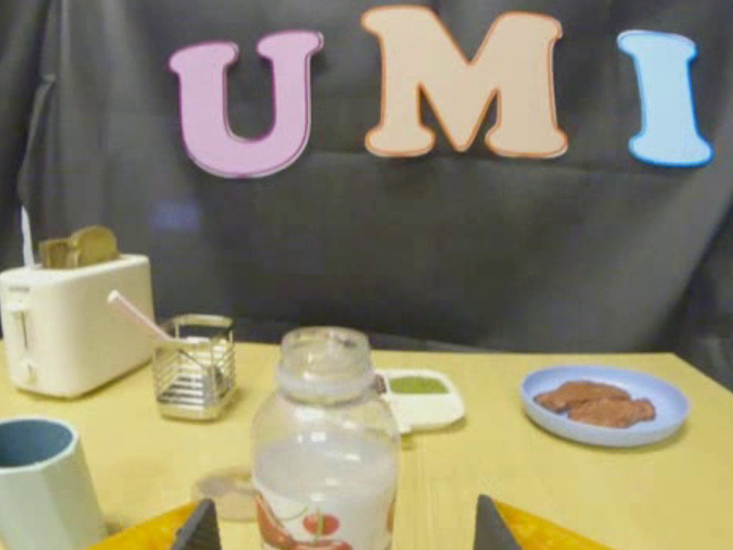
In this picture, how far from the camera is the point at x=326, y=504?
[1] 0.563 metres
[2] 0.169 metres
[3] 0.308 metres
2
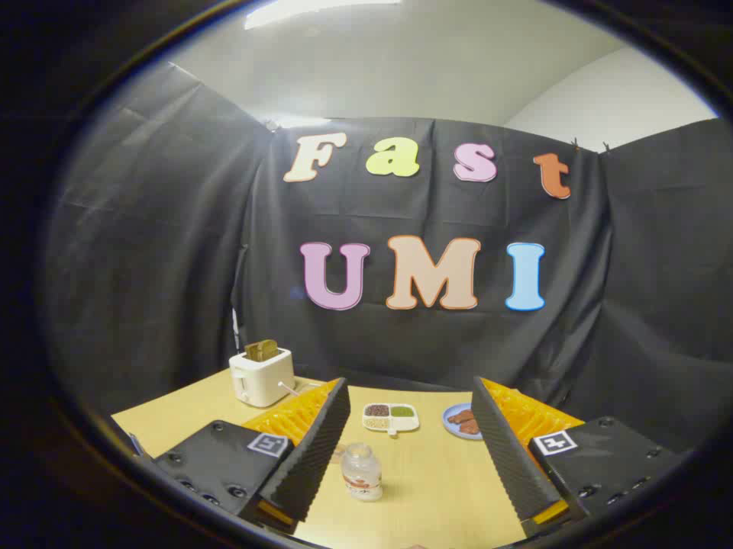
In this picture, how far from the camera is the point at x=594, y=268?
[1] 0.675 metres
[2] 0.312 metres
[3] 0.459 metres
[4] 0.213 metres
1
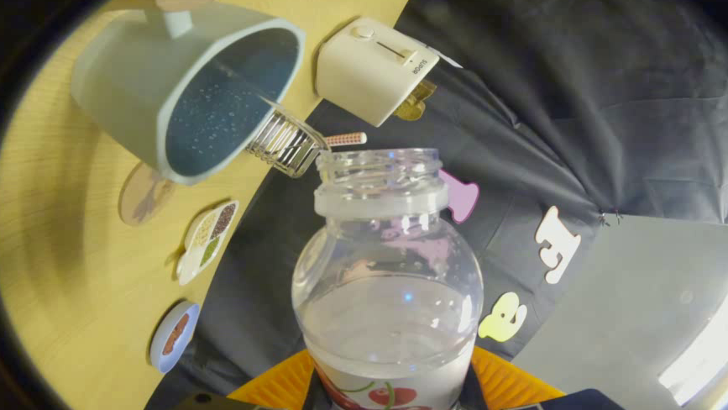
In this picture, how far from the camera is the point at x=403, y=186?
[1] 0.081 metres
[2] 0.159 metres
1
